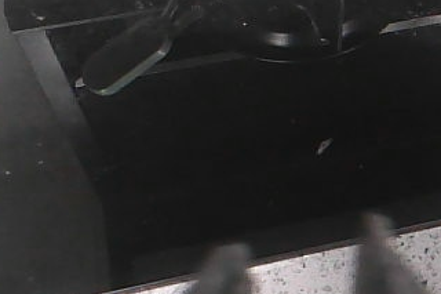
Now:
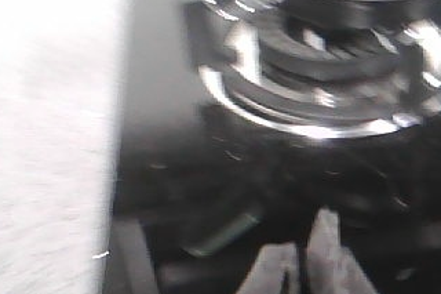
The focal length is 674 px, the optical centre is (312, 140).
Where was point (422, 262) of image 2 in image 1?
[342, 129]
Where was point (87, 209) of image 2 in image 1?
out of view
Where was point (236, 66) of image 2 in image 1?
out of view
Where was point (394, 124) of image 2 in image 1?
out of view
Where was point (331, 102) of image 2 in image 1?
out of view
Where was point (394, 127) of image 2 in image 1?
out of view
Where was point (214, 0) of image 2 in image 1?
out of view
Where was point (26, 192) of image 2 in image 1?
out of view
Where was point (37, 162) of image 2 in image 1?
out of view
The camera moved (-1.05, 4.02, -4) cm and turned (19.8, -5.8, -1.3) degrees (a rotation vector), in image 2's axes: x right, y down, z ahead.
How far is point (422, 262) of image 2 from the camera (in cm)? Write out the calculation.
Match in image 1: (342, 129)
Lens distortion: small
Without the rotation = (342, 129) rotated by (-19.8, 5.8, 1.3) degrees = (413, 373)
Disparity in y = 373 − 262 = 111 px
Pixels from centre = 373 − 140 = 233 px
Depth = (focal length × move down − pixels from centre × move ahead) ÷ disparity = (674 × 4.02 − 233 × (-4)) ÷ 111 = (2709.48 − (-932)) ÷ 111 = 3641.48 ÷ 111 = 32.8 cm
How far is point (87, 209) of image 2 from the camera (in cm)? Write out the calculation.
Match in image 1: out of view, so can't triangulate
Estimated depth ≈ 37.2 cm
